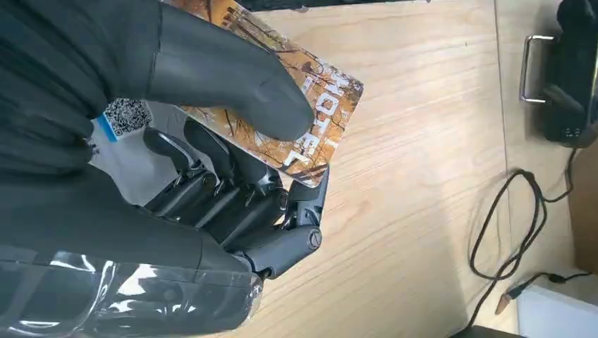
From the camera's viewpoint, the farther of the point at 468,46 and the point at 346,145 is the point at 468,46.
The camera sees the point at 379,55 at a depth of 280 mm.
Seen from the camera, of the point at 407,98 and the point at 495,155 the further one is the point at 495,155.
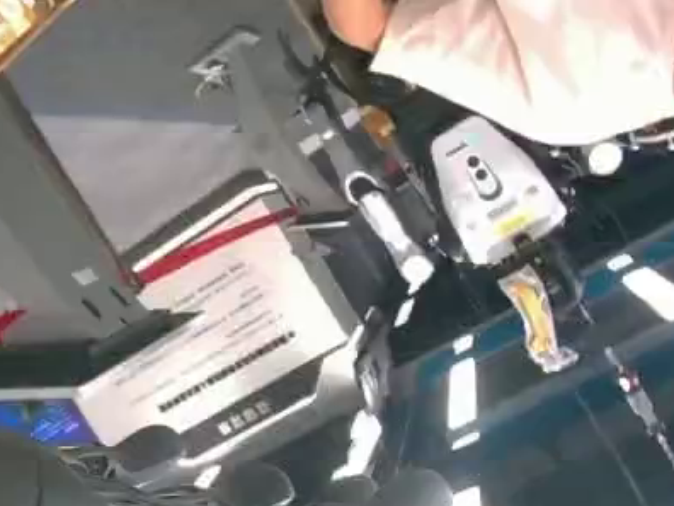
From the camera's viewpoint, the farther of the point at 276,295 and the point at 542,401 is the point at 276,295.
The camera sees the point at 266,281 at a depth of 7826 mm.
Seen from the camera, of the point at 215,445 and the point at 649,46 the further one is the point at 215,445.
